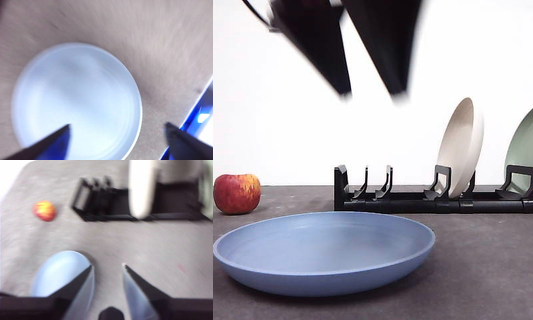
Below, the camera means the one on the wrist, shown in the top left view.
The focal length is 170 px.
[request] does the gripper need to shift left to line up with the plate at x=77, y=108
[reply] Yes
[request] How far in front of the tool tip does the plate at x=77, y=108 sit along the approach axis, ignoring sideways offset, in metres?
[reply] Approx. 0.145 m
